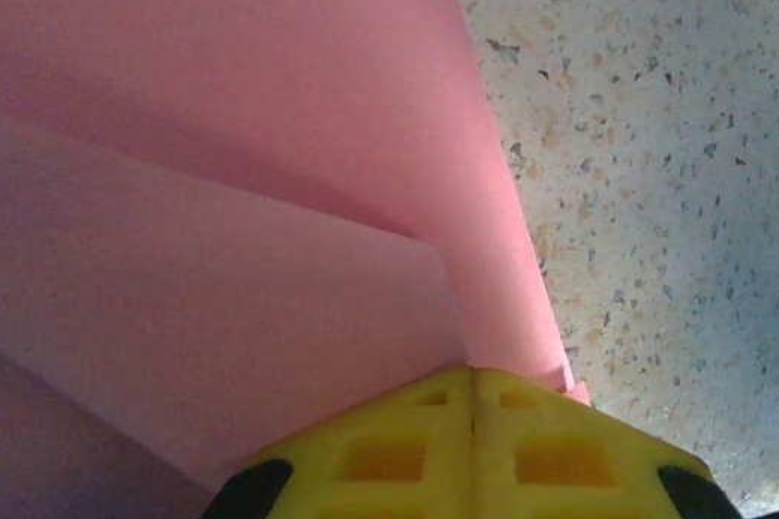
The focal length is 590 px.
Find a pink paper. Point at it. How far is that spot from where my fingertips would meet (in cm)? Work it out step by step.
Where the fingertips would meet: at (472, 402), depth ≈ 9.3 cm
Pink paper: at (213, 317), depth ≈ 7.0 cm
Forward = object depth - fingertip depth = 7.0 - 9.3 = -2.3 cm
Right of the fingertips ≈ -3.1 cm
Down from the fingertips ≈ -1.9 cm
Total distance = √(forward² + right² + down²) = √((-2.3)² + (-3.1)² + (-1.9)²) = 4.3 cm
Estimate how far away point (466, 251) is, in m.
0.09
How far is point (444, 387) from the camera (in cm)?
8.2
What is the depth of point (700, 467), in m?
0.06
